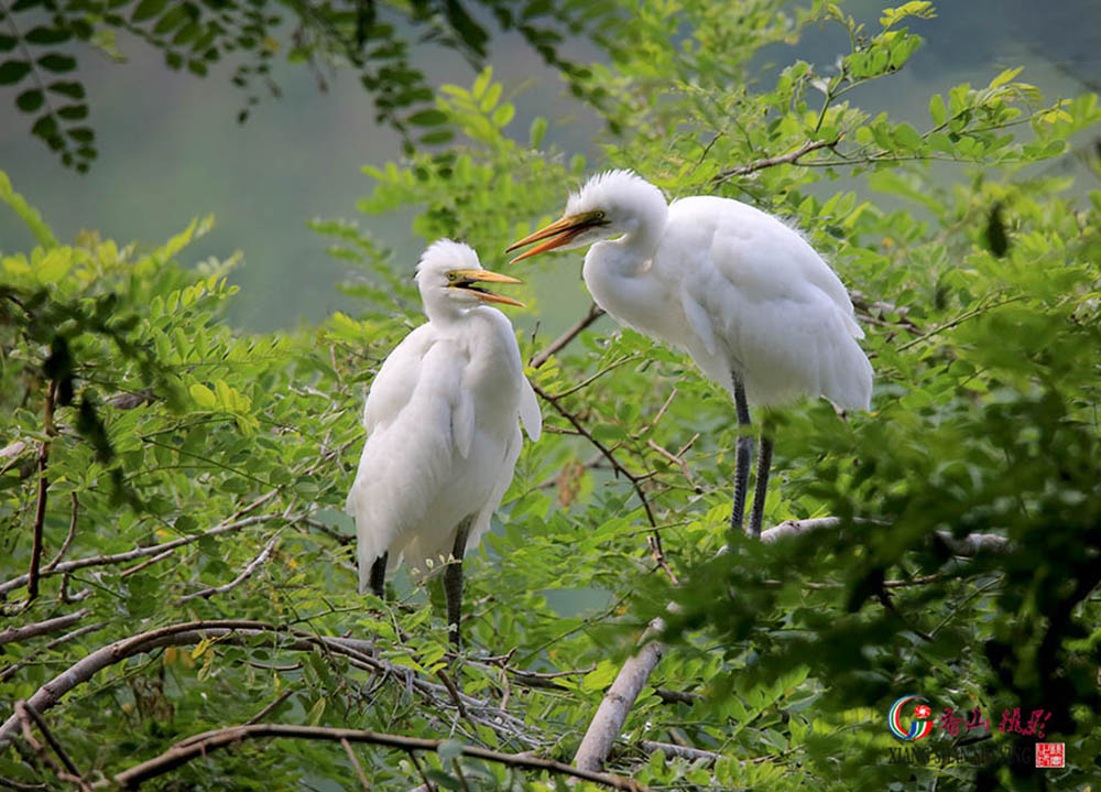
Question: The point at x=874, y=128 and the egret with open beak at x=440, y=427: distance?
[A] 0.8m [B] 0.4m
Answer: A

Question: The point at x=1, y=462 and the point at x=658, y=599: distance?
[A] 1.9m [B] 1.0m
Answer: B

Question: Tell me: the point at x=381, y=460 or the point at x=658, y=599, which is nearer the camera?
[A] the point at x=381, y=460 [B] the point at x=658, y=599
Answer: B

Question: Please tell me the depth of the point at x=874, y=128 as seen from the camera.
[A] 2.3m [B] 6.5m [C] 3.9m
Answer: A

Question: Distance from camera to the egret with open beak at x=440, y=427: does it exceed 1m?
[A] Yes [B] No
Answer: A

Question: Depth reading at the point at x=1, y=462?
[A] 6.8m [B] 3.0m [C] 4.5m [D] 2.0m
Answer: D

